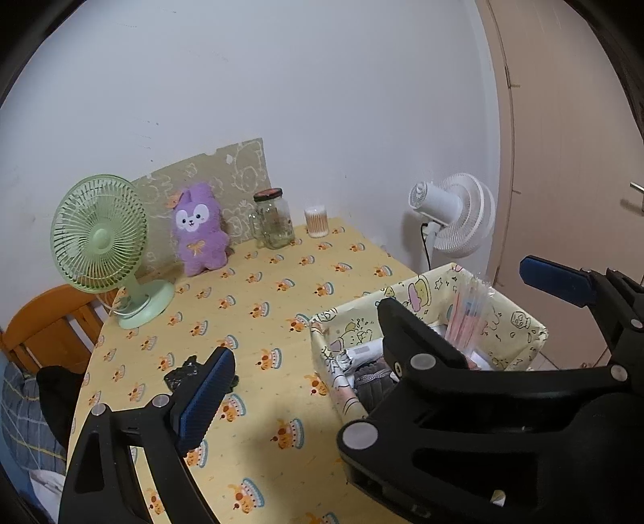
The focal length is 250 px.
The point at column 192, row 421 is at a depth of 68 millimeters.
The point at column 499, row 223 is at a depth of 989 millimeters.
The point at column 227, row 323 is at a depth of 396 millimeters.
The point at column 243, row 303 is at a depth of 435 millimeters.
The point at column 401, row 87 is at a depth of 598 millimeters.
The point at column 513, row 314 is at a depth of 198 millimeters.
